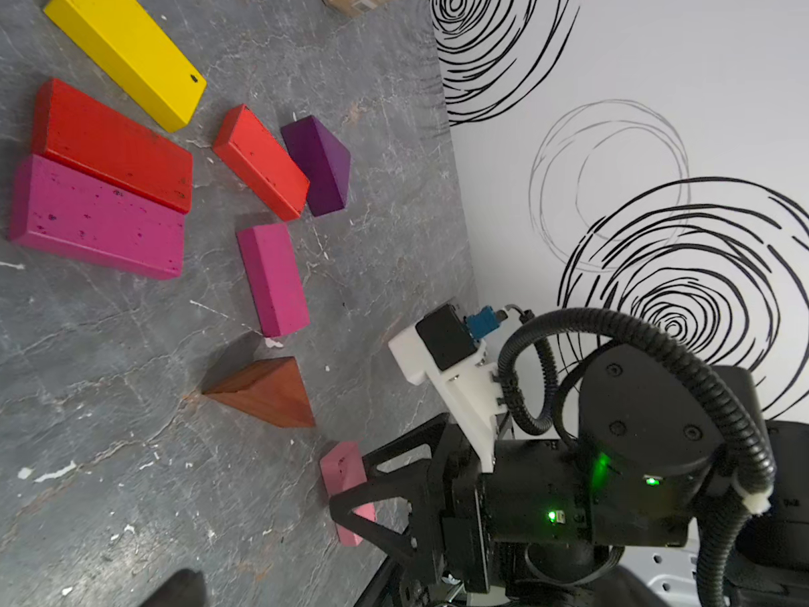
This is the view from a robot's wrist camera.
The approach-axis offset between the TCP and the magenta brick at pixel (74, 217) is 0.11 meters.
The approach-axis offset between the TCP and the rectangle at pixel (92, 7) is 0.16 meters.
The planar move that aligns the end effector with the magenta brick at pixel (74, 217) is 0.12 meters to the left and 0.05 meters up.
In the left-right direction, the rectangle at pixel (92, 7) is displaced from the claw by 0.12 meters to the left.
